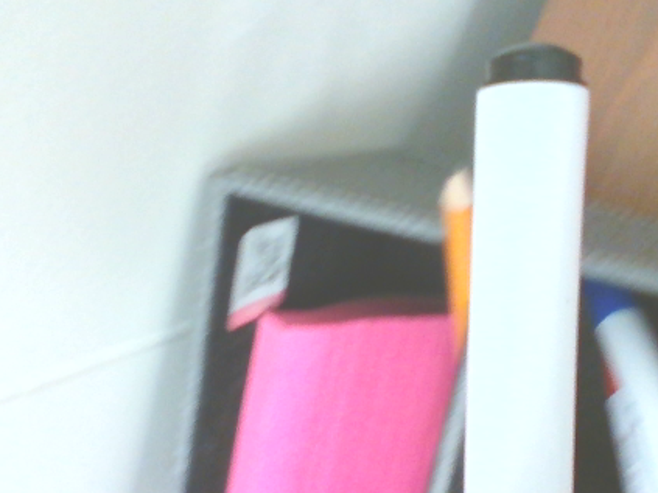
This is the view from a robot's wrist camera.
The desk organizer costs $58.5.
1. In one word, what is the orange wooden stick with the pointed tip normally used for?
Writing
2. which one closer to camera, pixel (24,394) or pixel (198,454)?
pixel (24,394)
3. dist the orange pencil at (458,249) to pixel (24,394), in mm?
114 millimeters
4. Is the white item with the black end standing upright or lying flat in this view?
Upright in view
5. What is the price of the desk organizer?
$58.5
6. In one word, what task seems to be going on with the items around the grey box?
Sorting
7. Along the viewing direction, how far away is the orange pencil at (458,249), in mm?
235 millimeters
